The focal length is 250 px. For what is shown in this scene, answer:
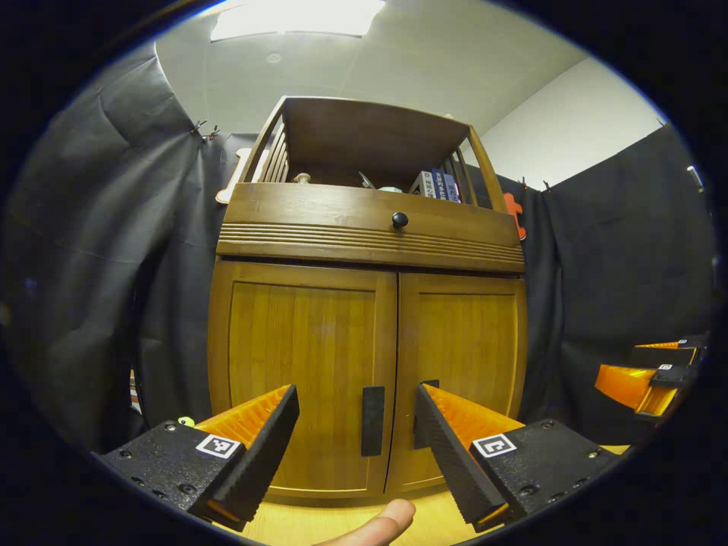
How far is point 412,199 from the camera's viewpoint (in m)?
0.384

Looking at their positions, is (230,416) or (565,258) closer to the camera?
(230,416)

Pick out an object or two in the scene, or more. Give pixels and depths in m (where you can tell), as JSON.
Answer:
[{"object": "tabletop", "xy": [328, 523]}, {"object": "wooden shoe cabinet", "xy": [370, 303], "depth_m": 0.326}]

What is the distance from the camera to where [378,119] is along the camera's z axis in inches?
22.04

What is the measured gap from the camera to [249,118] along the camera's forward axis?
1206 mm

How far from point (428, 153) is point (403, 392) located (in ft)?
2.458

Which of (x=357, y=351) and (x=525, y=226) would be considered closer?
(x=357, y=351)

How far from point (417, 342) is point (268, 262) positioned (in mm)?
243

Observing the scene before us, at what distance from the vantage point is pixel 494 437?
2.55 inches

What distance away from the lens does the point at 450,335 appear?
0.331 meters

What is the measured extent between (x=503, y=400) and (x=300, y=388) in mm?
338

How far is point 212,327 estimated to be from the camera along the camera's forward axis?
26.7 centimetres

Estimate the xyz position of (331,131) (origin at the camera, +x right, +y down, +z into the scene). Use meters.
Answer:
(-0.094, -0.479, 0.604)

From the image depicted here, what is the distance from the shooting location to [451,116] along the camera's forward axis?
0.546 meters

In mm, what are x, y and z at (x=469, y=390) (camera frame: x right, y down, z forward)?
(165, 205, 311)

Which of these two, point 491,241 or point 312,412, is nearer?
point 312,412

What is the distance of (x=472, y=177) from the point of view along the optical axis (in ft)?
2.872

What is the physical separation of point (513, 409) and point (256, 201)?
594mm
